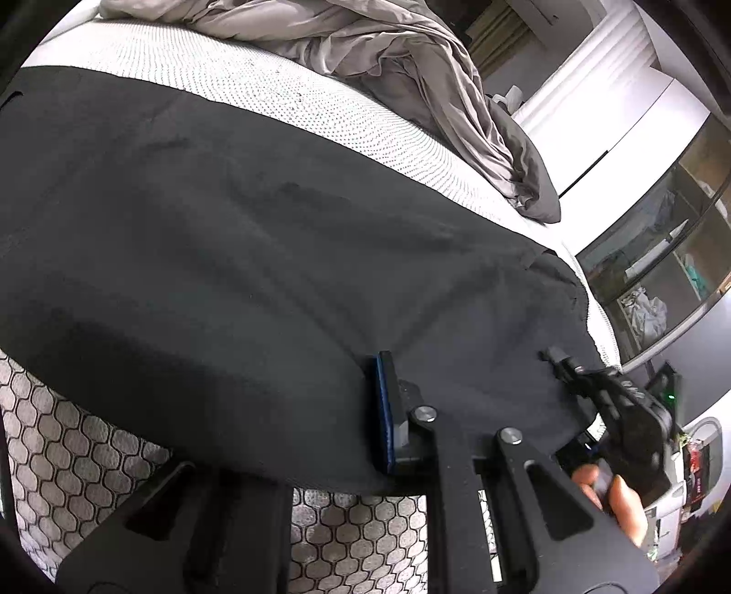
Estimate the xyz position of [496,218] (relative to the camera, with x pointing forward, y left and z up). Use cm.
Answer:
(61.9, -34.0, 17.7)

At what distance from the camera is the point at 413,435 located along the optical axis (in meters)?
0.08

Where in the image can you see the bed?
[319,110]

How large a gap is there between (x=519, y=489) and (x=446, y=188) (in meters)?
0.51

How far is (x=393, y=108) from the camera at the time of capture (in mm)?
687

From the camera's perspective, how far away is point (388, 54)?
515mm

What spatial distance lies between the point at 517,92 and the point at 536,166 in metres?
2.52

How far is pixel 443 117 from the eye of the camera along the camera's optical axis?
2.121 ft

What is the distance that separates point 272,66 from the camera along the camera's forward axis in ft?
1.32

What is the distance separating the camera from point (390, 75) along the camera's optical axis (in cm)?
60.2

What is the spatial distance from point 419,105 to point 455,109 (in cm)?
11.7

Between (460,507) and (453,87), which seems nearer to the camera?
(460,507)

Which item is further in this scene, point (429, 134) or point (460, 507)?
point (429, 134)

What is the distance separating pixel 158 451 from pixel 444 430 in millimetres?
100

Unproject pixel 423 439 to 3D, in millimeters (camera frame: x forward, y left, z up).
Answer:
(78, -21, -47)

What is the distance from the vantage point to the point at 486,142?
73.2 cm

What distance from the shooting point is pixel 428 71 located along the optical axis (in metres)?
0.53
